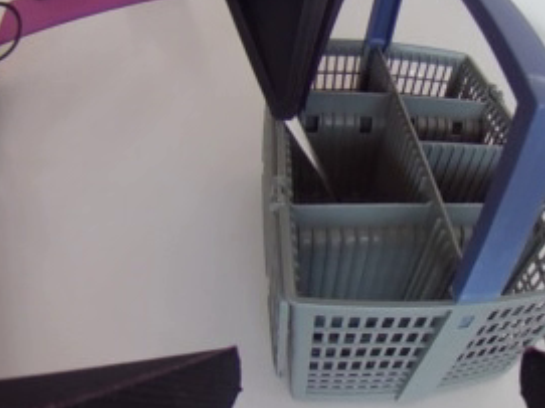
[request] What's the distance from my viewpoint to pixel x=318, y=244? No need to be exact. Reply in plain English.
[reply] Looks like 21 centimeters.
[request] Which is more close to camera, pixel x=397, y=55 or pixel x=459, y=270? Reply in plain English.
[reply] Pixel x=459, y=270 is in front.
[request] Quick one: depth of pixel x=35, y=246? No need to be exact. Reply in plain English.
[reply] Close to 34 centimeters.
